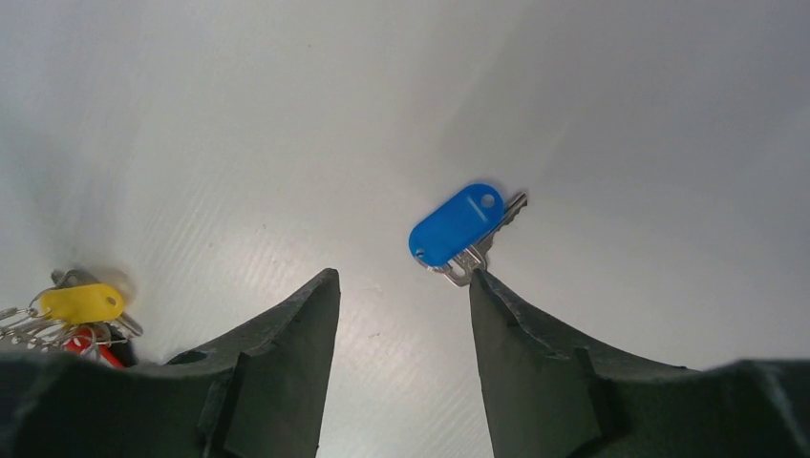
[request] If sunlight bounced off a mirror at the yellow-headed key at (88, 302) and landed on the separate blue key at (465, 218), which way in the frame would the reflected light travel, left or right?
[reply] right
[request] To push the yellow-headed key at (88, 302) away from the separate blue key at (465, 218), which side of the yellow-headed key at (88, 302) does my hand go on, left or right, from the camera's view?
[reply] right
